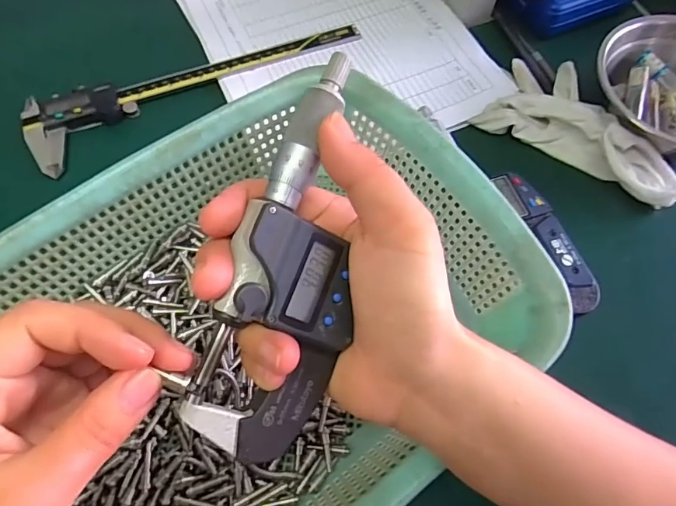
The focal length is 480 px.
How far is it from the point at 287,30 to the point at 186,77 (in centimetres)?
10.2

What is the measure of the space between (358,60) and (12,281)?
30.7cm

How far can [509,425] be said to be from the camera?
6.99 inches

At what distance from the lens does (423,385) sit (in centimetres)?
17.3

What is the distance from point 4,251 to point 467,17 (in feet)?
1.288

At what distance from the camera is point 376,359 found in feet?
0.579

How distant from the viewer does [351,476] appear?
26.7cm

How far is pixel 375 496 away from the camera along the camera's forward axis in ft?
0.692

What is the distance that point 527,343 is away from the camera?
24.8cm

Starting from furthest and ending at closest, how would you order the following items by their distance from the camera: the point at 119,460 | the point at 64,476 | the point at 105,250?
1. the point at 105,250
2. the point at 119,460
3. the point at 64,476

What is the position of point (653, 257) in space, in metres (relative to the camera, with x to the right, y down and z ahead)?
(0.218, 0.003, 0.328)

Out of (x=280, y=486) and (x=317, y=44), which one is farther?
(x=317, y=44)

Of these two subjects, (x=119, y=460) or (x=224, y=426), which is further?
(x=119, y=460)

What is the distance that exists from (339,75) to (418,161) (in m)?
0.109

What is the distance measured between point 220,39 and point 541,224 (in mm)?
307

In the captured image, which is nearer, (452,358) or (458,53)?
(452,358)

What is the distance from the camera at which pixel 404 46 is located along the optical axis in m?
0.414

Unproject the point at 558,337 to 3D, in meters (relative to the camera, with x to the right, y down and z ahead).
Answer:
(0.112, 0.043, 0.242)

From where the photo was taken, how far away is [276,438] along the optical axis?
186 mm

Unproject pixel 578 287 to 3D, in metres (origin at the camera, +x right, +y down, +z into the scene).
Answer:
(0.161, 0.023, 0.318)

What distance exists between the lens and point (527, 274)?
0.835 ft

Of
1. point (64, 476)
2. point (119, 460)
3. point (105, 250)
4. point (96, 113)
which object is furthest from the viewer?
point (96, 113)
